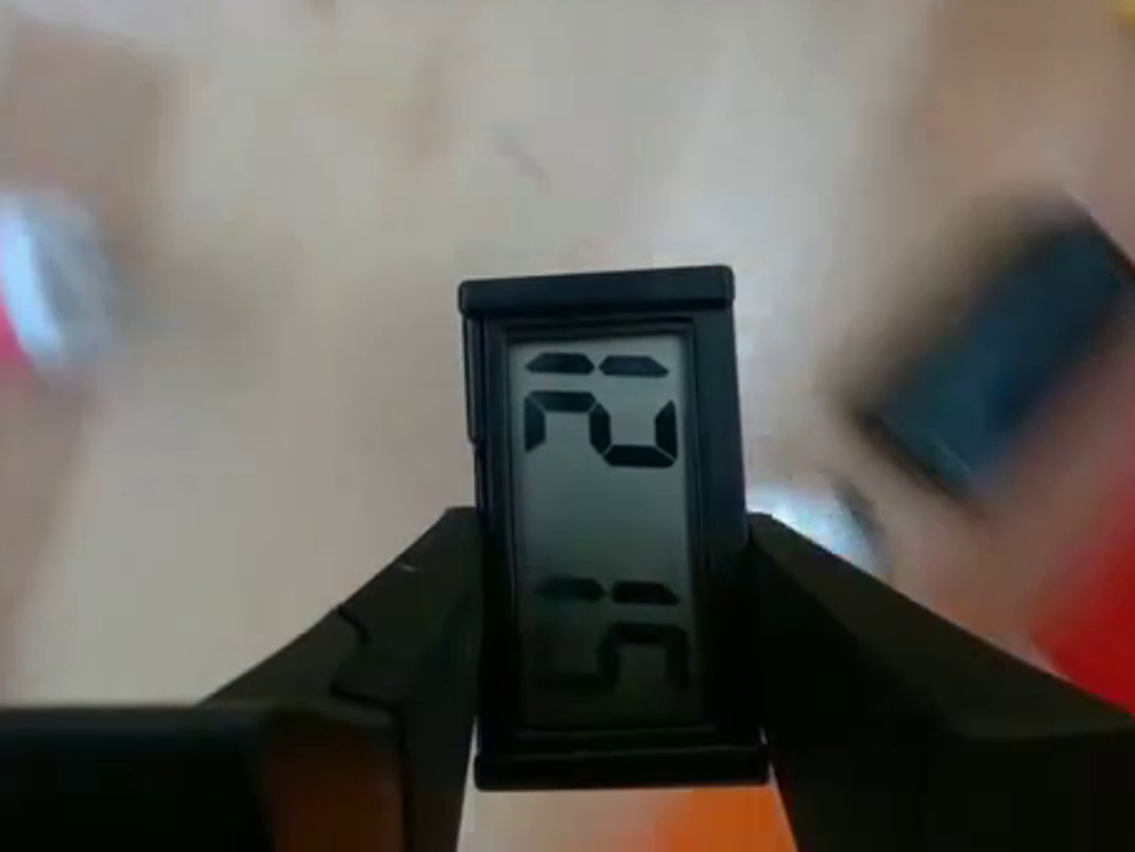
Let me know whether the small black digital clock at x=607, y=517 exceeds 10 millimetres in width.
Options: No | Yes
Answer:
Yes
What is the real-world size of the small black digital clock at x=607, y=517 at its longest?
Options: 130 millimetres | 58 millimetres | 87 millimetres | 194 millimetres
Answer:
58 millimetres
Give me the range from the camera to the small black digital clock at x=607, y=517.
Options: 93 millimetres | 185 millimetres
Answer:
93 millimetres
